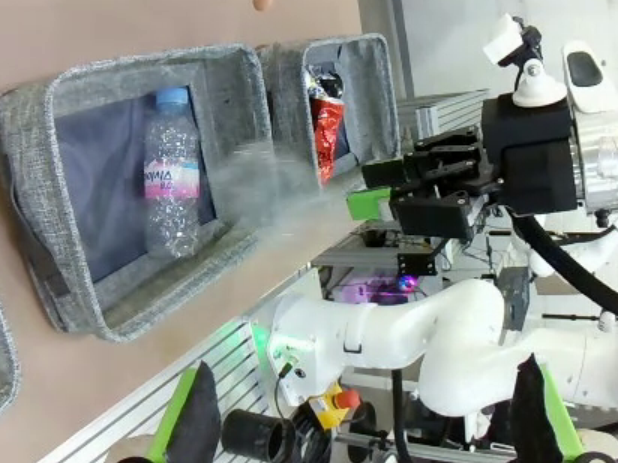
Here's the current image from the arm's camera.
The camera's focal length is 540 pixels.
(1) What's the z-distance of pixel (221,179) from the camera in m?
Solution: Around 0.627 meters.
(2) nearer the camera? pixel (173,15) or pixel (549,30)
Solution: Pixel (173,15).
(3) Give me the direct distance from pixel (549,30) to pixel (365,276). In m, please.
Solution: Around 1.794 meters.
